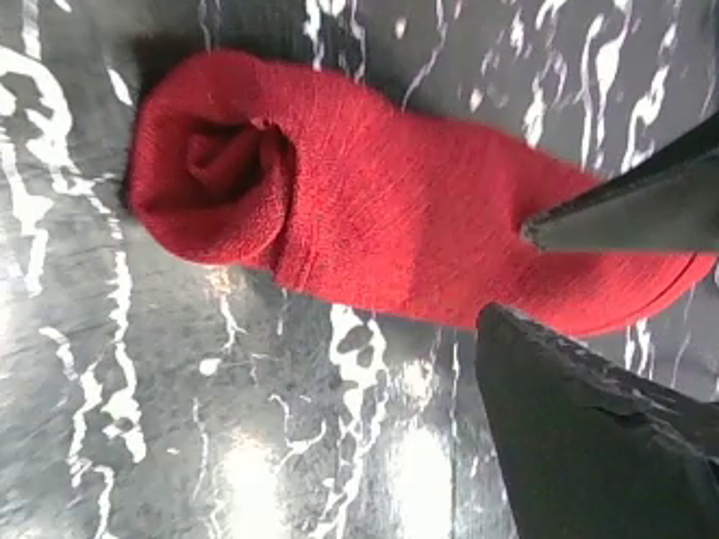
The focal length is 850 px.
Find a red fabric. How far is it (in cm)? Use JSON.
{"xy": [281, 170], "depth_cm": 20.8}
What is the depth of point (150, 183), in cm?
23.3
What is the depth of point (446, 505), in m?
0.367
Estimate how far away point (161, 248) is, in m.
0.248
